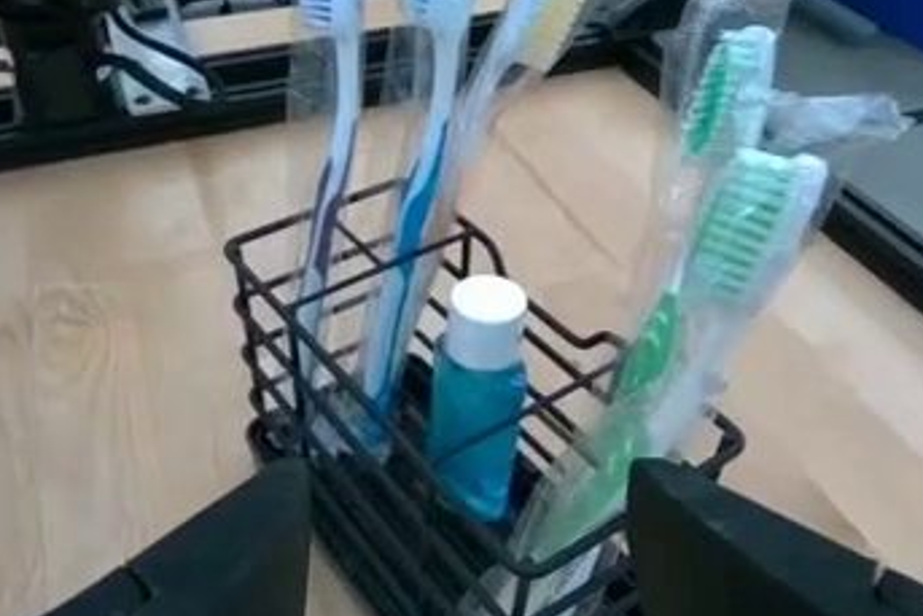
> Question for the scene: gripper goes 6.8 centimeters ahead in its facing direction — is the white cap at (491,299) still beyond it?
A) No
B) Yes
B
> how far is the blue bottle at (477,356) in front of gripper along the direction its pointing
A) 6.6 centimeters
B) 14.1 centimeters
B
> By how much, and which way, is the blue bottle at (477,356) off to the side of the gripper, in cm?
1.7 centimeters to the right
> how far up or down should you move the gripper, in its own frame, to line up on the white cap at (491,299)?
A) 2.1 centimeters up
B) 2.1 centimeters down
B
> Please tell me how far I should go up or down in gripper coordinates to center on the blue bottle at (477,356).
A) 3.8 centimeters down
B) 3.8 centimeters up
A
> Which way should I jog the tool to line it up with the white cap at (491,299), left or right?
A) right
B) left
A
